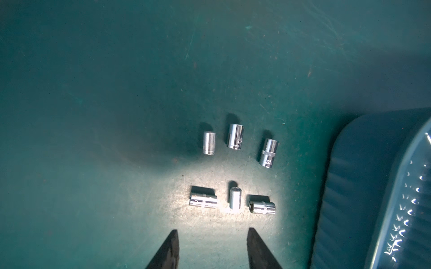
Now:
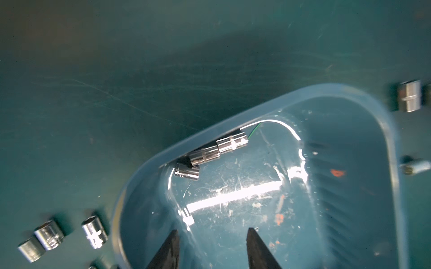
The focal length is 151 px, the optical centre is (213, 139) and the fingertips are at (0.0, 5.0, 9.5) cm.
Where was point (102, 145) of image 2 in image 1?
[312, 83]
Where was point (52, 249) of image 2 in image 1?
[233, 149]
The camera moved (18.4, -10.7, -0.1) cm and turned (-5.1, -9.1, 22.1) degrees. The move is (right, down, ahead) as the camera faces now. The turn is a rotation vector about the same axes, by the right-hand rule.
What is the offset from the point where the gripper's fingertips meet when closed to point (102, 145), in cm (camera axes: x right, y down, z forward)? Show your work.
Same point in image 1: (312, 83)
Lens distortion: small
Corrected for the turn = (312, 83) rotated by (5.1, 9.1, -22.1) degrees = (319, 15)
Disparity in x = 319 - 102 = 217 px
Pixels from centre = 319 - 213 = 106 px
Depth = (focal length * move right - pixels from centre * move ahead) / disparity = (151 * 18.4 - 106 * (-0.1)) / 217 = (2778.4 - (-10.6)) / 217 = 2789 / 217 = 12.9 cm
Right of the camera = (x - centre x) * depth / focal length = (102 - 213) * 12.9 / 151 = -9.5 cm
Down from the camera = (y - centre y) * depth / focal length = (145 - 139) * 12.9 / 151 = 0.5 cm
Offset = (right, down, depth) - fingertips = (-9.5, 0.5, 12.9) - (0.0, 5.0, 9.5) = (-9.5, -4.5, 3.4) cm
Is that point where the fingertips would close? no
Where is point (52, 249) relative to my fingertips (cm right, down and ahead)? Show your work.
Same point in image 1: (233, 149)
Lens distortion: small
Corrected for the turn = (233, 149) rotated by (5.1, 9.1, -22.1) degrees = (257, 123)
Disparity in x = 257 - 52 = 205 px
Pixels from centre = 257 - 213 = 44 px
Depth = (focal length * move right - pixels from centre * move ahead) / disparity = (151 * 18.4 - 44 * (-0.1)) / 205 = (2778.4 - (-4.4)) / 205 = 2782.8 / 205 = 13.6 cm
Right of the camera ≈ -14.7 cm
Down from the camera ≈ 9.3 cm
Offset = (right, down, depth) - fingertips = (-14.7, 9.3, 13.6) - (0.0, 5.0, 9.5) = (-14.7, 4.3, 4.1) cm
Is that point where the fingertips would close? no
